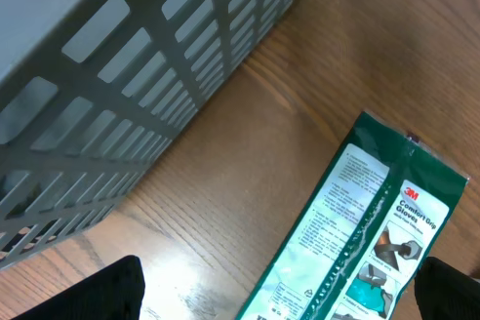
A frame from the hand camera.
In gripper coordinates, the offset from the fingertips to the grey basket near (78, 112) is 79 mm left, 35 mm up and 51 mm forward.
